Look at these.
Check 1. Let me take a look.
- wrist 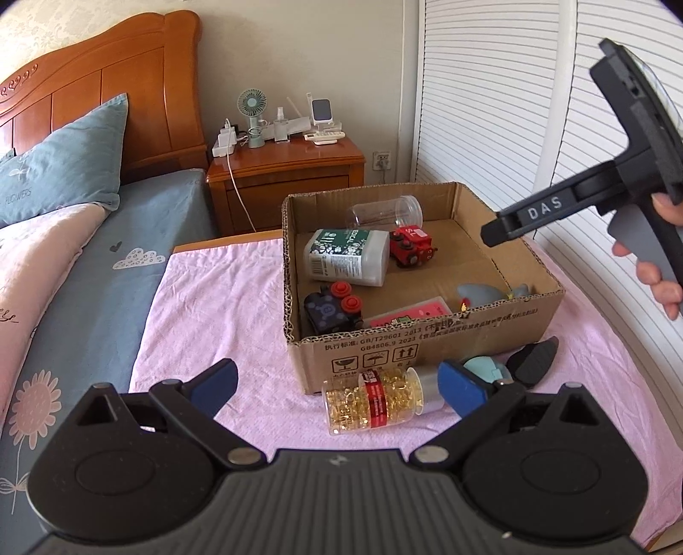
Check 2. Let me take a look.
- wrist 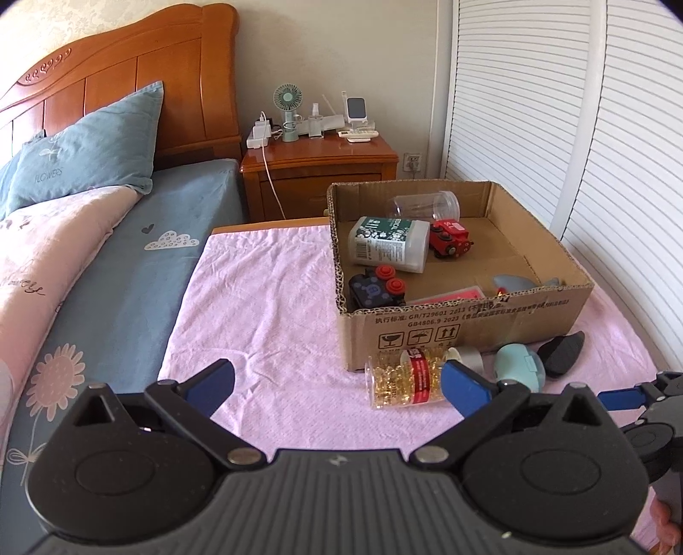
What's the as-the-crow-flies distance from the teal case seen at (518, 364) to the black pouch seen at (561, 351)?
67 mm
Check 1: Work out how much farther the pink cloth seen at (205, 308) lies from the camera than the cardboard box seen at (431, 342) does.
111 mm
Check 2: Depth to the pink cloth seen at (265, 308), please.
342 mm
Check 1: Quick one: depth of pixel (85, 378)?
355 mm
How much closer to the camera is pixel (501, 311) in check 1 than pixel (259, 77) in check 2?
764 mm
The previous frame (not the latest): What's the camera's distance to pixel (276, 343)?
312 mm
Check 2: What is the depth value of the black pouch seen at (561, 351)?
261 mm
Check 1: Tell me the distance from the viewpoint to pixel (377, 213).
393 mm
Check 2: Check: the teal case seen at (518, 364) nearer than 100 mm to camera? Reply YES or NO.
NO
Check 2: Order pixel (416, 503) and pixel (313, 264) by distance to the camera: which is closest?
pixel (416, 503)
